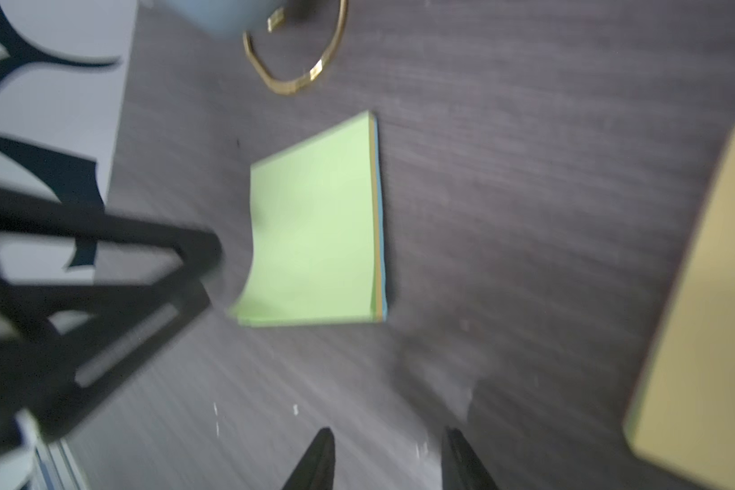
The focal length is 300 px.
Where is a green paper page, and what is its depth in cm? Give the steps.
Position in the image: (315, 278)
Edge pixels: (301, 143), (307, 323)
Apparent span = √((307 − 301)² + (323 − 143)²) = 180 px
Real span ≈ 8.0 cm
Depth = focal length × real span ÷ apparent span = 300 × 8.0 ÷ 180 = 13.3 cm
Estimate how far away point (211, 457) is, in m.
0.180
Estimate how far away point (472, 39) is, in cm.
10.5
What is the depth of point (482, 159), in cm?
10.3
